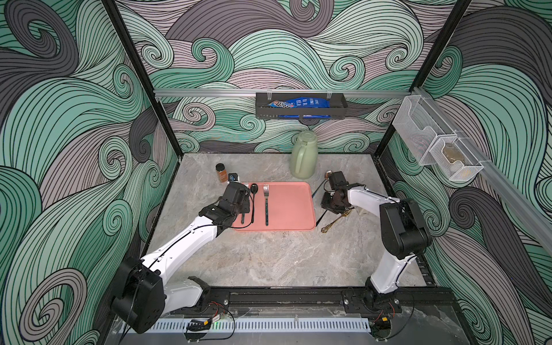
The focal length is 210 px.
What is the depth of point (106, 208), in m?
0.719
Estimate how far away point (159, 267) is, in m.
0.423
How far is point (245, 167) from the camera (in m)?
1.172
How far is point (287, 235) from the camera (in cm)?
91.5
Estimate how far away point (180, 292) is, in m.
0.541
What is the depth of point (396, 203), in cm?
54.3
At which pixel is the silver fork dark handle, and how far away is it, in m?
(266, 187), 1.058 m
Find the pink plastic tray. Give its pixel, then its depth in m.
(285, 206), 0.994 m
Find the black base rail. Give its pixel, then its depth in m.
(242, 302), 0.759 m
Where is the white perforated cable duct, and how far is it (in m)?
(163, 324), 0.708 m
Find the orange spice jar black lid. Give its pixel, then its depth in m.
(220, 167), 1.040 m
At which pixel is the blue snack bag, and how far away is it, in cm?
(299, 102), 94.5 cm
